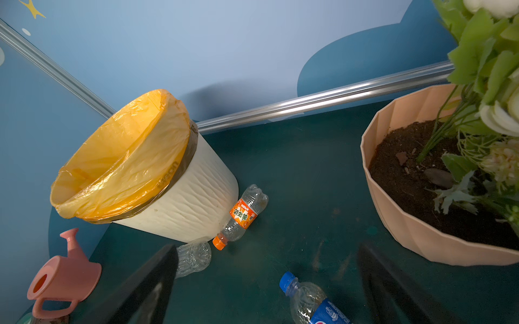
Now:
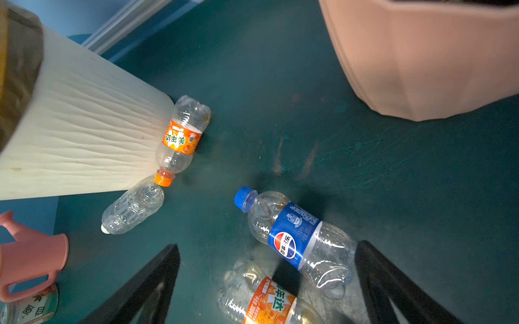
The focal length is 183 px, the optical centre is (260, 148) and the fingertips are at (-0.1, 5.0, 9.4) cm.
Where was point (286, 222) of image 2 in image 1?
[325, 314]
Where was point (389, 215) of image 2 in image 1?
out of view
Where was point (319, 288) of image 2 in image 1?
out of view
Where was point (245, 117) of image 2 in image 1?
[293, 213]
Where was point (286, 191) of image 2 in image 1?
[322, 287]
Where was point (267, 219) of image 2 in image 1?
[309, 306]
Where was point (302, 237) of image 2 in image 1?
out of view
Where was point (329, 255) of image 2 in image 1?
out of view
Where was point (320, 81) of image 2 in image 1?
[356, 205]
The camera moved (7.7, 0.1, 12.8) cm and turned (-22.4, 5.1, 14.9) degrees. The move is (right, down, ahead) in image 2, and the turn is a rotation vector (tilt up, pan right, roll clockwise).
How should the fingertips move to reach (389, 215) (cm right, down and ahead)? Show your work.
Same point in image 1: out of view, so can't triangulate
Estimated depth ≈ 20.6 cm
Right of the camera ≈ 14.5 cm
Down from the camera ≈ 7.2 cm
Offset = (right, down, depth) - fingertips = (14.5, 7.2, 20.6) - (-0.1, 5.0, 9.4) = (14.6, 2.2, 11.2) cm
Between the fingers? no
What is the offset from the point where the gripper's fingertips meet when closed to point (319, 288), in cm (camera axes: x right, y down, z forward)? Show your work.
Same point in image 1: out of view, so can't triangulate
Estimated depth ≈ 17.9 cm
Right of the camera ≈ 5.7 cm
Down from the camera ≈ 12.9 cm
Offset = (right, down, depth) - fingertips = (5.7, 12.9, 17.9) - (-0.1, 5.0, 9.4) = (5.8, 7.9, 8.5) cm
Between the fingers? no
